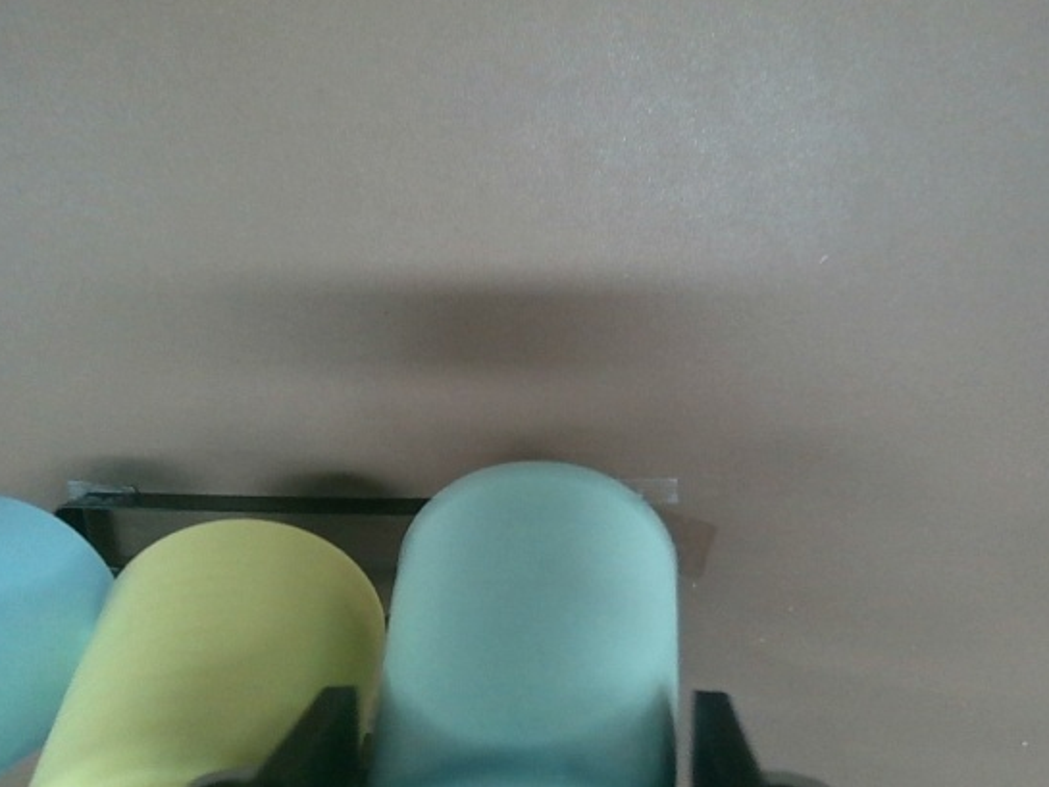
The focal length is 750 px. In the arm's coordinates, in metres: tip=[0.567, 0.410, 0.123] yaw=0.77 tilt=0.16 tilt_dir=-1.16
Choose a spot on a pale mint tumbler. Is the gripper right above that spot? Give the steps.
Pale mint tumbler: at (522, 786)
Spot straight below the gripper: (531, 722)
Error right in the picture: about 0.004 m
Error up in the picture: about 0.018 m (measured in the arm's xy plane; from this camera angle, the point appears below the landing spot)
Picture right, in the arm's axes = (cos(yaw), sin(yaw)) = (cos(0.77), sin(0.77)) = (0.718, 0.696)
Picture up, in the arm's axes = (-sin(yaw), cos(yaw)) = (-0.696, 0.718)
Move = error right * picture right + error up * picture up = 0.004 * (0.718, 0.696) + 0.018 * (-0.696, 0.718) = (-0.010, 0.016) m
Goal = tip + move = (0.567, 0.410) + (-0.010, 0.016) = (0.557, 0.426) m
Distance to move = sqrt((-0.010)^2 + 0.016^2) = 0.019 m
Lined up (within 0.02 m)? 0.019 < 0.02, so yes
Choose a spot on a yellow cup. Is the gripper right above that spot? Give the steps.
Yellow cup: at (239, 616)
Spot straight below the gripper: (531, 722)
Error right in the picture: about -0.068 m
Error up in the picture: about 0.019 m
Picture right, in the arm's axes = (cos(yaw), sin(yaw)) = (cos(0.77), sin(0.77)) = (0.718, 0.696)
Picture up, in the arm's axes = (-sin(yaw), cos(yaw)) = (-0.696, 0.718)
Move = error right * picture right + error up * picture up = -0.068 * (0.718, 0.696) + 0.019 * (-0.696, 0.718) = (-0.062, -0.034) m
Goal = tip + move = (0.567, 0.410) + (-0.062, -0.034) = (0.505, 0.376) m
Distance to move = sqrt((-0.062)^2 + (-0.034)^2) = 0.071 m
Lined up (within 0.02 m)? 0.071 >= 0.02, so no
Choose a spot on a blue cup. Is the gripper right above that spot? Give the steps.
Blue cup: at (33, 582)
Spot straight below the gripper: (531, 722)
Error right in the picture: about -0.130 m
Error up in the picture: about 0.019 m
Picture right, in the arm's axes = (cos(yaw), sin(yaw)) = (cos(0.77), sin(0.77)) = (0.718, 0.696)
Picture up, in the arm's axes = (-sin(yaw), cos(yaw)) = (-0.696, 0.718)
Move = error right * picture right + error up * picture up = -0.130 * (0.718, 0.696) + 0.019 * (-0.696, 0.718) = (-0.107, -0.077) m
Goal = tip + move = (0.567, 0.410) + (-0.107, -0.077) = (0.460, 0.333) m
Distance to move = sqrt((-0.107)^2 + (-0.077)^2) = 0.132 m
Lined up (within 0.02 m)? 0.132 >= 0.02, so no
